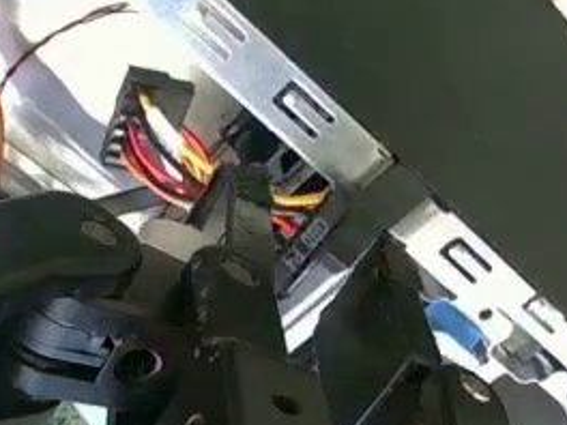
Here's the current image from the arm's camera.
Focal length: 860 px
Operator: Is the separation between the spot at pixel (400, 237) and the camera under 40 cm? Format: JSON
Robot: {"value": true}
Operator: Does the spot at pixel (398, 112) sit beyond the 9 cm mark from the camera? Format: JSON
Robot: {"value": true}
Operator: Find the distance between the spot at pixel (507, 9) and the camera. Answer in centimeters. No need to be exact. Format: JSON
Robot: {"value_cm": 14}
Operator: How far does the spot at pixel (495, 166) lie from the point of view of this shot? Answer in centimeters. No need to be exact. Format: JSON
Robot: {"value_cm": 16}
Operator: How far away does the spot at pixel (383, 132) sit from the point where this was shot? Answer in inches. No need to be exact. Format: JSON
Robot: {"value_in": 6}
